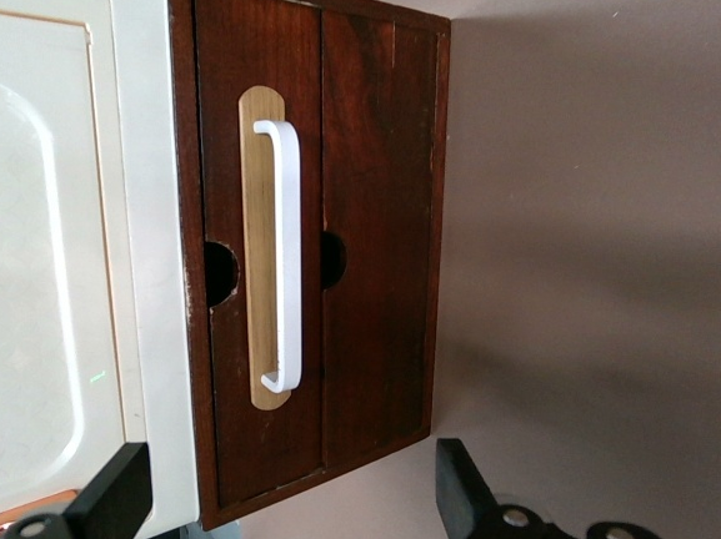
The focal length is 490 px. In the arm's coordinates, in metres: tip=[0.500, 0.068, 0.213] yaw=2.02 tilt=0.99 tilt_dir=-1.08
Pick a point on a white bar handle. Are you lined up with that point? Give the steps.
White bar handle: at (281, 255)
Spot straight below the gripper: (611, 316)
Error right in the picture ~ -0.110 m
Error up in the picture ~ 0.036 m
Picture right, in the arm's axes = (cos(yaw), sin(yaw)) = (cos(2.02), sin(2.02)) = (-0.434, 0.901)
Picture up, in the arm's axes = (-sin(yaw), cos(yaw)) = (-0.901, -0.434)
Move = error right * picture right + error up * picture up = -0.110 * (-0.434, 0.901) + 0.036 * (-0.901, -0.434) = (0.015, -0.115) m
Target = tip + move = (0.500, 0.068) + (0.015, -0.115) = (0.515, -0.047) m
Length of the move = sqrt(0.015**2 + (-0.115)**2) = 0.116 m
Lined up (within 0.02 m)? 0.116 >= 0.02, so no
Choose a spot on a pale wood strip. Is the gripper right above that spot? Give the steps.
Pale wood strip: at (255, 250)
Spot straight below the gripper: (611, 316)
Error right in the picture ~ -0.140 m
Error up in the picture ~ 0.035 m
Picture right, in the arm's axes = (cos(yaw), sin(yaw)) = (cos(2.02), sin(2.02)) = (-0.434, 0.901)
Picture up, in the arm's axes = (-sin(yaw), cos(yaw)) = (-0.901, -0.434)
Move = error right * picture right + error up * picture up = -0.140 * (-0.434, 0.901) + 0.035 * (-0.901, -0.434) = (0.029, -0.141) m
Target = tip + move = (0.500, 0.068) + (0.029, -0.141) = (0.529, -0.073) m
Length of the move = sqrt(0.029**2 + (-0.141)**2) = 0.144 m
Lined up (within 0.02 m)? 0.144 >= 0.02, so no
